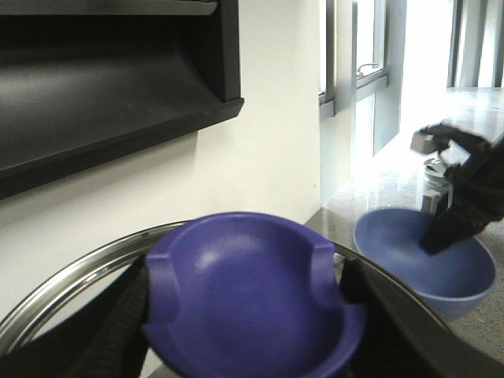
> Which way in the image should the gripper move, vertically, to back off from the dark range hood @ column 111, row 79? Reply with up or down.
Down.
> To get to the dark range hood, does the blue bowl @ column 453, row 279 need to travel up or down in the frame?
Up.
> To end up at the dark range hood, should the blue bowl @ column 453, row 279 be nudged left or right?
Left.
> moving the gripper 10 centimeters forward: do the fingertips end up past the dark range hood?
No.
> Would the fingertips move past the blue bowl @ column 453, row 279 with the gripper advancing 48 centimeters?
Yes.
